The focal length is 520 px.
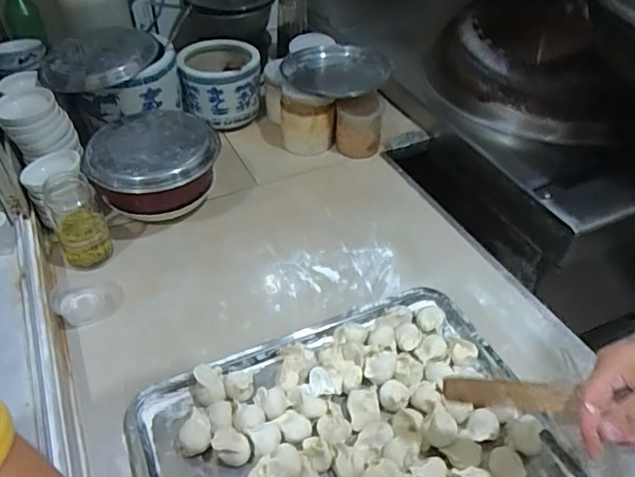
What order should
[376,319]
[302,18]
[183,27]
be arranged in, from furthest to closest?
[302,18]
[183,27]
[376,319]

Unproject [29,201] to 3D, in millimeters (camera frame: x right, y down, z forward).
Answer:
(-425, -54, 737)

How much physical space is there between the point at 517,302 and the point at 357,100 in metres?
0.419

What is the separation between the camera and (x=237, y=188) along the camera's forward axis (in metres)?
0.889

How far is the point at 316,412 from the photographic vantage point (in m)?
0.576

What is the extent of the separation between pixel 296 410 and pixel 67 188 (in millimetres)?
421

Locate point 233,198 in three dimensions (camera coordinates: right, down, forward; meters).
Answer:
(-0.144, -0.069, 0.871)

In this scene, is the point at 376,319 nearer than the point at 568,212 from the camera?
Yes

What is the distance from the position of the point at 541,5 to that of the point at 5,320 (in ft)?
4.060

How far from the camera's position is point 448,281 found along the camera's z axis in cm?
75.0

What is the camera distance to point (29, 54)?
33.09 inches

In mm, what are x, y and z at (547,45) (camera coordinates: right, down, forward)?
(560, -470, 1288)

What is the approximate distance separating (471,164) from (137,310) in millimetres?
615

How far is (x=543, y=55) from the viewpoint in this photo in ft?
4.229

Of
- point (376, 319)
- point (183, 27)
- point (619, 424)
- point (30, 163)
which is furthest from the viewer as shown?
point (183, 27)

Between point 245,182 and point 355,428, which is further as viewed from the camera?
point 245,182

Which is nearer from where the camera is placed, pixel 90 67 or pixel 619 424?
pixel 619 424

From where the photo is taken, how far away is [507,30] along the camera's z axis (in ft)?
3.962

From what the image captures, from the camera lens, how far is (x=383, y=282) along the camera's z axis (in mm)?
741

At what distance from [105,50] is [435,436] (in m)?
0.768

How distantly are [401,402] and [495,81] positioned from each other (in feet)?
2.318

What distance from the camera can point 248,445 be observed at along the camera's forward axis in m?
0.549

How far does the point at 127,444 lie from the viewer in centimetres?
54.6
